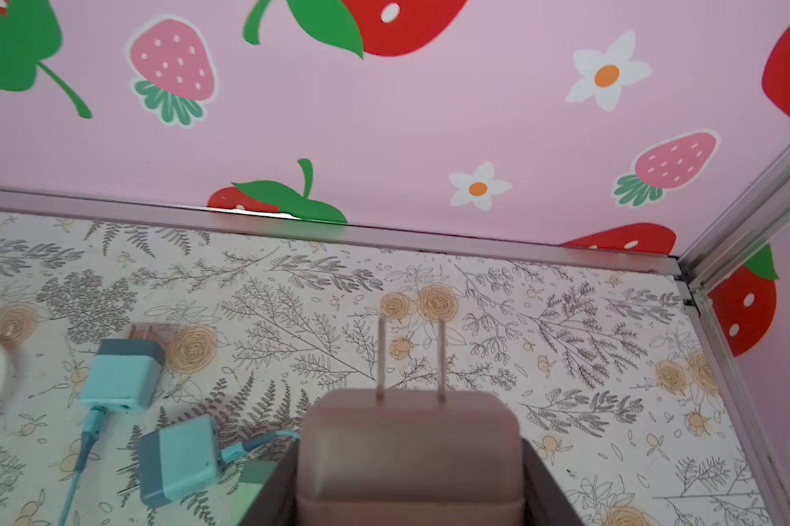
Please check if the plug at (125, 371)'s width goes beyond 3in. Answer yes or no.
No.

what depth is the plug at (125, 371) at
(Unit: inches)
Approximately 12.3in.

